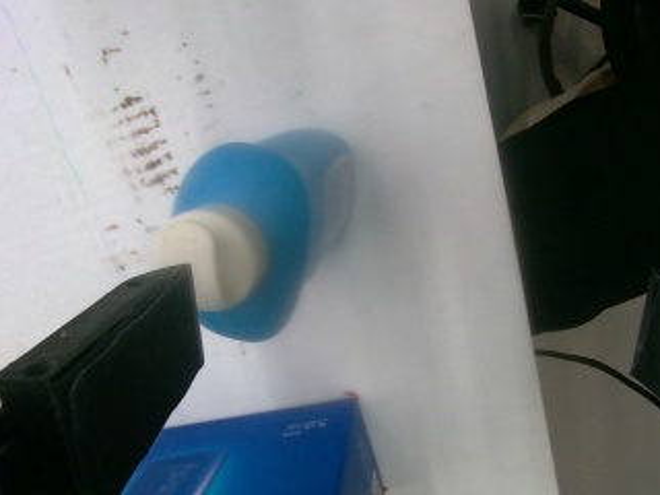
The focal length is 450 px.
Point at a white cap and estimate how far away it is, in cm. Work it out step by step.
Pixel: (213, 240)
Opposite edges: (182, 214), (249, 293)
Apparent size = √((249 − 182)² + (293 − 214)²) = 104 px
Physical size ≈ 3.1 cm
Distance = focal length × physical size ÷ apparent size = 450 × 3.1 ÷ 104 = 13.4 cm
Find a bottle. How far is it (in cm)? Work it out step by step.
Pixel: (260, 211)
Opposite edges: (184, 177), (315, 259)
Apparent size = √((315 − 184)² + (259 − 177)²) = 155 px
Physical size ≈ 5.7 cm
Distance = focal length × physical size ÷ apparent size = 450 × 5.7 ÷ 155 = 16.5 cm
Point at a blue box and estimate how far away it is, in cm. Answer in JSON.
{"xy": [293, 450], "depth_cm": 31.4}
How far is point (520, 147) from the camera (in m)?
0.447
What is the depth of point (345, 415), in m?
0.338
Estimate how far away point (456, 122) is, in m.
0.300
